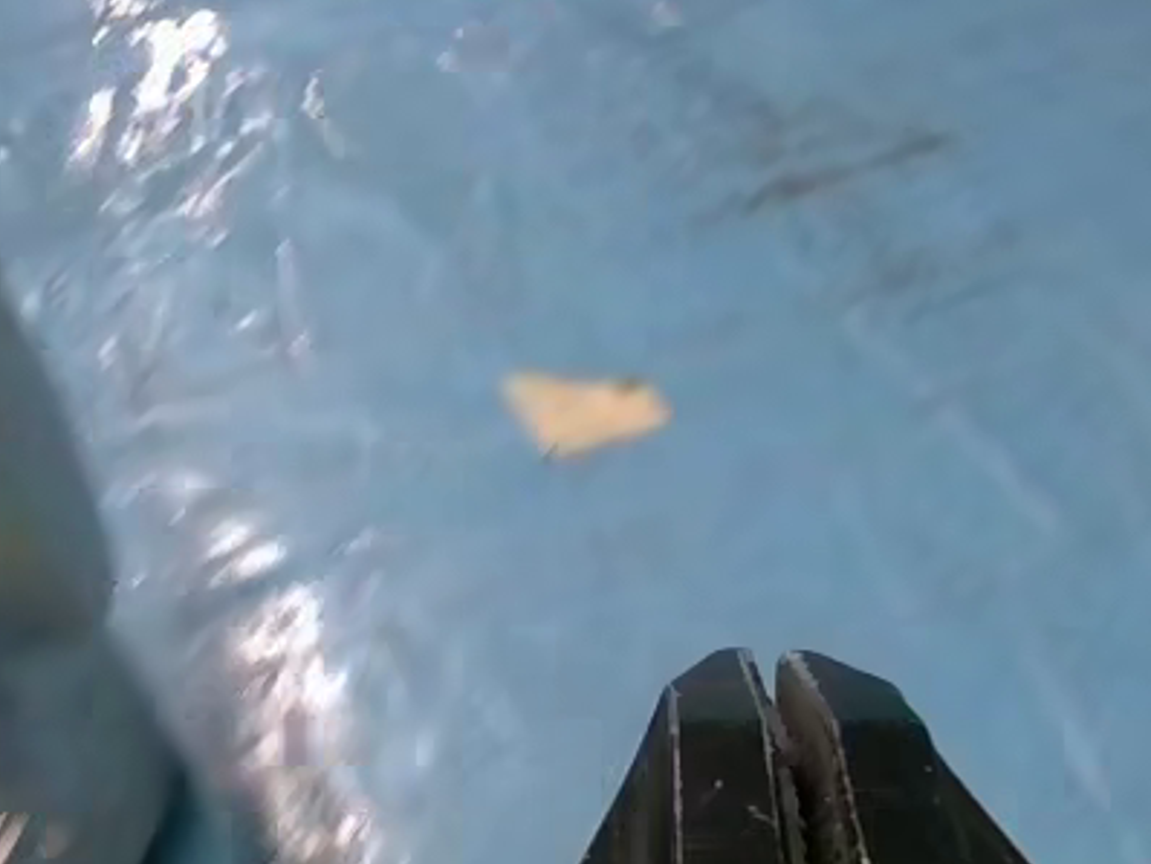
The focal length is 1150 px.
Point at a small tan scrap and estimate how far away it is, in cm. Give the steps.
Pixel: (582, 408)
Edge pixels: (513, 414), (669, 414)
Size in the image = 669 - 513 = 156 px
Physical size ≈ 3.0 cm
Depth = focal length × physical size / size in the image = 1150 × 3.0 / 156 = 22.1 cm
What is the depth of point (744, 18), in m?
0.324
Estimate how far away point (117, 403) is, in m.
0.229
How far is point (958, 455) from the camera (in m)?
0.204
